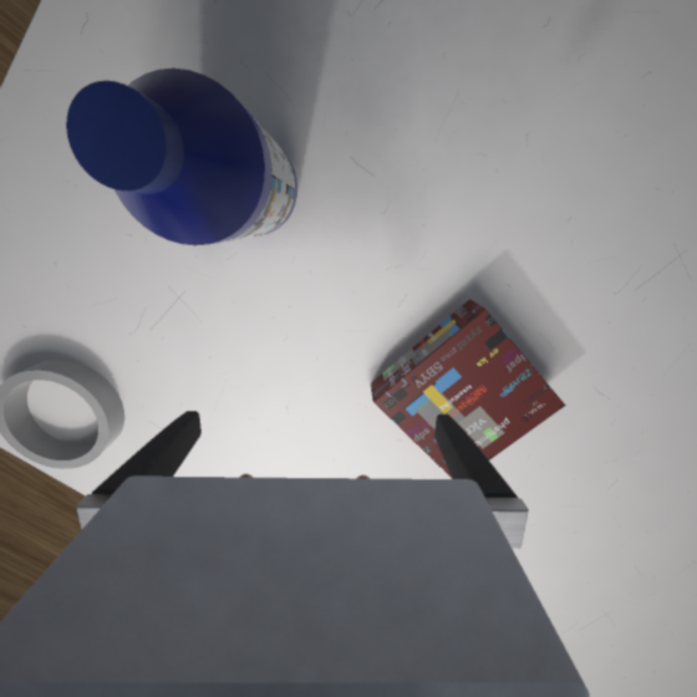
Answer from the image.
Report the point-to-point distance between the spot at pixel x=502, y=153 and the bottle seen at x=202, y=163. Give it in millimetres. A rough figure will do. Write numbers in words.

two hundred twenty-one millimetres

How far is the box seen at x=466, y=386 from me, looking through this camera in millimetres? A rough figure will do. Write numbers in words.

two hundred eighty-five millimetres

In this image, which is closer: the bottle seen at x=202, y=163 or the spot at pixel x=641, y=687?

the bottle seen at x=202, y=163

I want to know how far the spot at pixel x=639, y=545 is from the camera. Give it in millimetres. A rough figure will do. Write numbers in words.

three hundred eighty-six millimetres

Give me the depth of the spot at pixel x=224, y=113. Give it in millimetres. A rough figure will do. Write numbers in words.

one hundred forty-six millimetres

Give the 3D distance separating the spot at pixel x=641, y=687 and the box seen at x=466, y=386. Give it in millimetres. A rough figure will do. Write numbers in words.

five hundred thirteen millimetres

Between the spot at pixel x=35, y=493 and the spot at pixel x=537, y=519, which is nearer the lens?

the spot at pixel x=537, y=519

